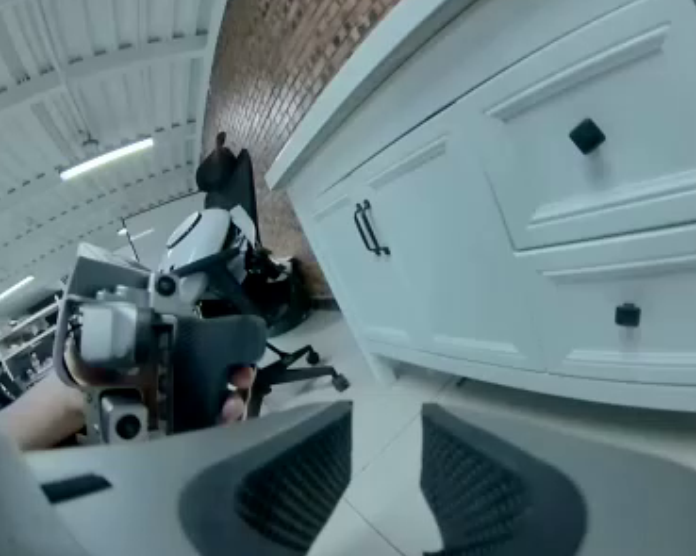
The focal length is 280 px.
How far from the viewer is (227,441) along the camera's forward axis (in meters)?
0.074

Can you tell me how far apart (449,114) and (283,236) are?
224.8 centimetres

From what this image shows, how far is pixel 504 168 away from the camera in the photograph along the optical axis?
305mm

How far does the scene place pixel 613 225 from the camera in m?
0.224

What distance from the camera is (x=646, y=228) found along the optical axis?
197 millimetres

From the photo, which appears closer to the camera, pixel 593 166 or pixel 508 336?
pixel 593 166

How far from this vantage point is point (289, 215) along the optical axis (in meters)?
2.141

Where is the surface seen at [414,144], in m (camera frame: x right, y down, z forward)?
(0.098, -0.206, 0.400)

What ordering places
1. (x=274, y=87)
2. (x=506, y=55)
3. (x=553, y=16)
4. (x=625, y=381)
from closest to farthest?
(x=553, y=16) < (x=506, y=55) < (x=625, y=381) < (x=274, y=87)

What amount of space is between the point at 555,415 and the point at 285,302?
3.210ft

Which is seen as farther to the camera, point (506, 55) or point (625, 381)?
point (625, 381)

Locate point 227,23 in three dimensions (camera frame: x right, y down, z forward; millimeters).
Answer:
(-963, -1831, 1598)

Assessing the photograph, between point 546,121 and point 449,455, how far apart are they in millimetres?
329

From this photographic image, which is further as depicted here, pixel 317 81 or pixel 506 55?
pixel 317 81

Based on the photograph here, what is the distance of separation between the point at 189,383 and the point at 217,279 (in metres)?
0.773

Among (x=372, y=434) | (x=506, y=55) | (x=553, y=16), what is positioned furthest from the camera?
(x=372, y=434)

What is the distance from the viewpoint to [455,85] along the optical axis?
0.976ft

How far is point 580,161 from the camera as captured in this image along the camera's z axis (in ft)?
0.751

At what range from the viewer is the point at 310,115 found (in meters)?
0.510

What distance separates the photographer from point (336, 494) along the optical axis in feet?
0.322

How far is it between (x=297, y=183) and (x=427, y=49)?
1.778 ft

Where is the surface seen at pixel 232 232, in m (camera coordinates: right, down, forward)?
(-0.436, -0.165, 1.048)

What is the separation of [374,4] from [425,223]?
90.2 centimetres
